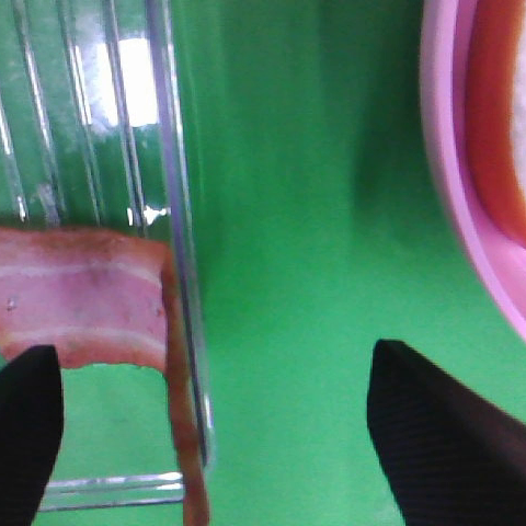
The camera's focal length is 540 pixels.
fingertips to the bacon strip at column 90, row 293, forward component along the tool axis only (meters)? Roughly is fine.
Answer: 0.04
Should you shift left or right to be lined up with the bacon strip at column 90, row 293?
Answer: left
